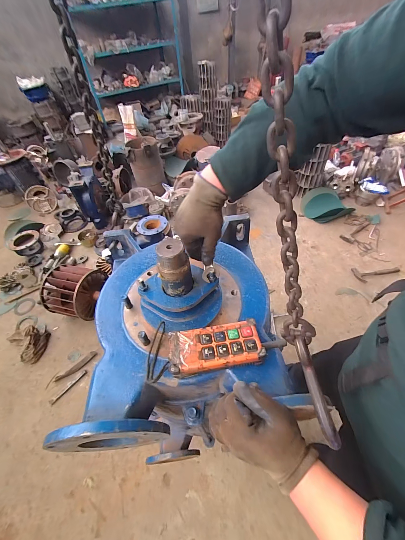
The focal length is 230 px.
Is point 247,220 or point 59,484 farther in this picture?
point 59,484

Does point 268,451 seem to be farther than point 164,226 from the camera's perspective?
No

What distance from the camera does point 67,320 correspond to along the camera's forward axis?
1619 millimetres

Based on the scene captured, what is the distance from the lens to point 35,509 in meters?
1.021

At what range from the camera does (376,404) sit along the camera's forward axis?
1.090ft

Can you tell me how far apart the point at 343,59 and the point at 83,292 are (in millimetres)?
1560

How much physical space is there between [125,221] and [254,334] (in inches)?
82.14

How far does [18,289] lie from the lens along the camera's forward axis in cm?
182.6

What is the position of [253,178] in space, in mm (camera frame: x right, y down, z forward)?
(88, -156, 397)

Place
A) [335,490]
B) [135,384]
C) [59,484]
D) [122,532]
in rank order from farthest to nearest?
[59,484], [122,532], [135,384], [335,490]

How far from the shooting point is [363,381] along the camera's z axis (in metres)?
0.339

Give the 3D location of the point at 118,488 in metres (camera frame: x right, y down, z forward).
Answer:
(-0.380, 0.987, 1.047)

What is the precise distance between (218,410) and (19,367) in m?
1.643

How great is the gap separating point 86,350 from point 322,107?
5.319 ft

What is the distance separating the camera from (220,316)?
0.476 metres

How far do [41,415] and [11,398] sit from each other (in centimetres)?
23.6

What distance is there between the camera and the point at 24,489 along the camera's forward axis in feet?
3.497

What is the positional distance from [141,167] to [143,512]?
230.8 centimetres

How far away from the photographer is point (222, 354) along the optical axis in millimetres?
388

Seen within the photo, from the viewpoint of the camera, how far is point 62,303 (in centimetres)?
144.0

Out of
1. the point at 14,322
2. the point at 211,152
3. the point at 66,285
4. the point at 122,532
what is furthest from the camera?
the point at 211,152

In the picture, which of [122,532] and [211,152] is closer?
[122,532]

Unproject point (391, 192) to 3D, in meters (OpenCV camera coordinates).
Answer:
(1.736, -0.707, 2.123)
